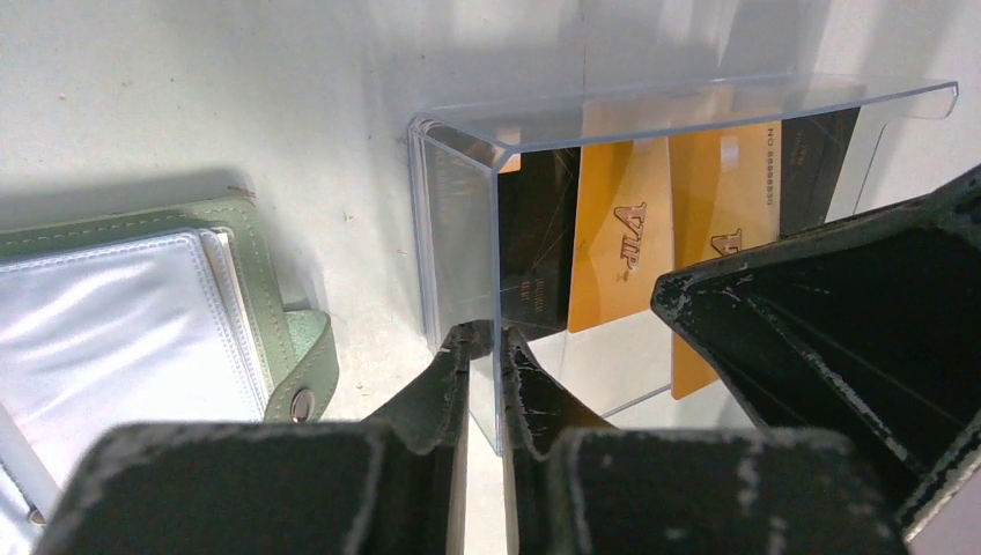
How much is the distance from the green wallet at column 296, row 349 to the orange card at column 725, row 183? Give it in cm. The distance separating the green wallet at column 296, row 349 and the orange card at column 725, row 183 is roughly 17.0 cm.
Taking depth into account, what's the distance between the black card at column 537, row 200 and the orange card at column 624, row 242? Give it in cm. The distance of the black card at column 537, row 200 from the orange card at column 624, row 242 is about 4.4 cm.
